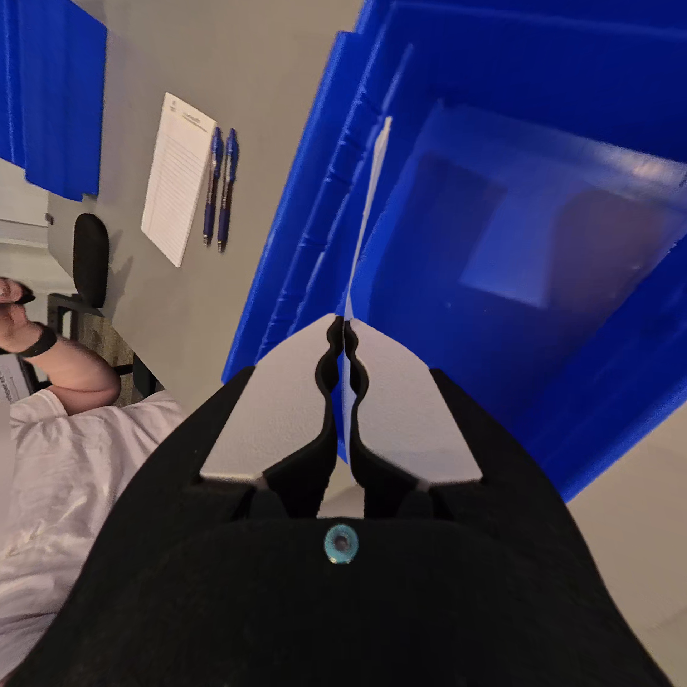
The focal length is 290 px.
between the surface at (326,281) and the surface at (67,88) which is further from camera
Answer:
Comparing the surface at (67,88) and the surface at (326,281), the more distant object is the surface at (67,88).
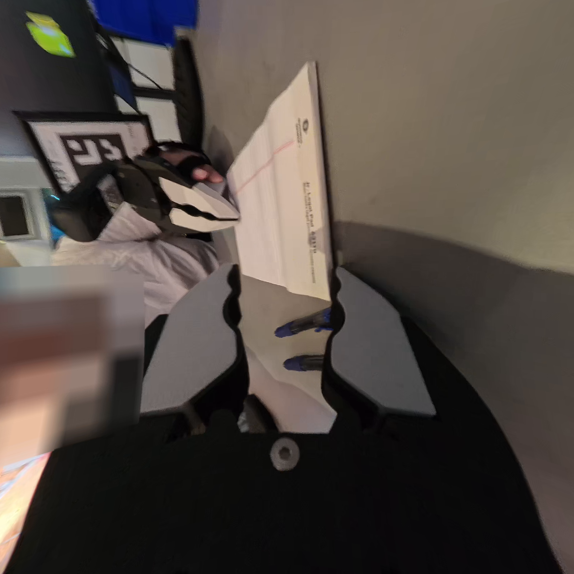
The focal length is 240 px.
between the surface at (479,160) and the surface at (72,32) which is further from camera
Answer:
Comparing the surface at (72,32) and the surface at (479,160), the more distant object is the surface at (72,32).
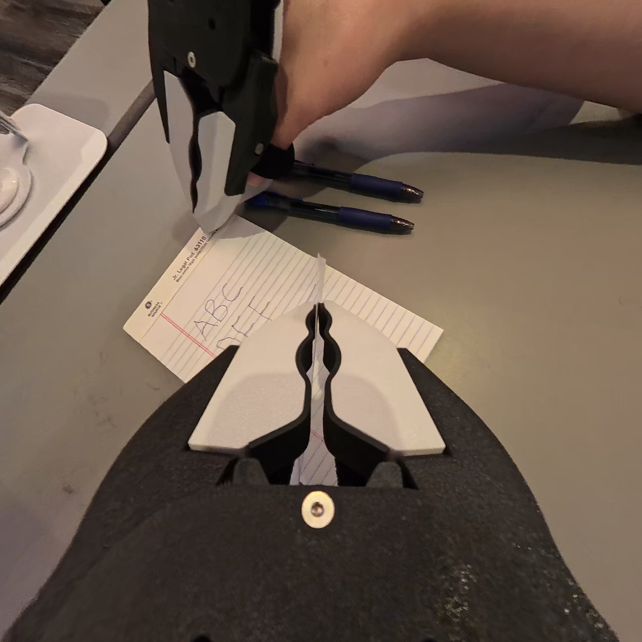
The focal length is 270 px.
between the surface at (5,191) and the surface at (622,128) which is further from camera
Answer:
Comparing the surface at (622,128) and the surface at (5,191), the more distant object is the surface at (5,191).
